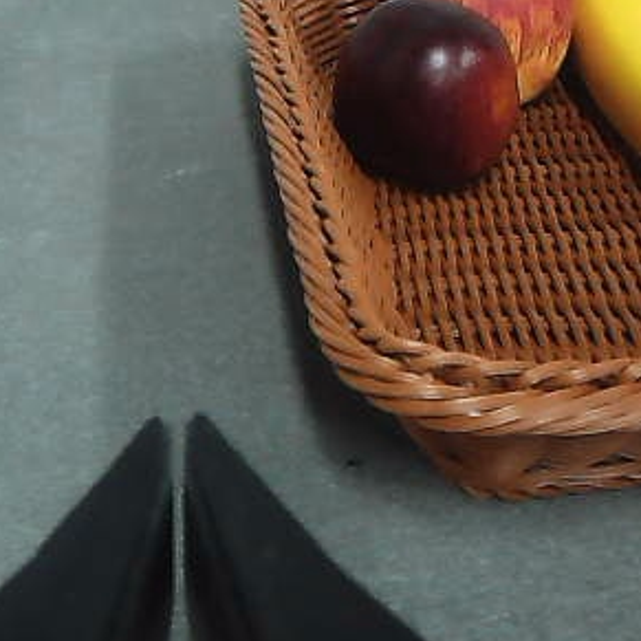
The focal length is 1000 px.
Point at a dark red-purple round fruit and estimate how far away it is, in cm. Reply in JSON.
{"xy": [424, 78], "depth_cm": 32.8}
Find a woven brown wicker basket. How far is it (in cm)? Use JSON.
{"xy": [567, 331], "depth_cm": 29.4}
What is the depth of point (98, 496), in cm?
10.0
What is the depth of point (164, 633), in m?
0.110
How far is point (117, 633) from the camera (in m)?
0.080
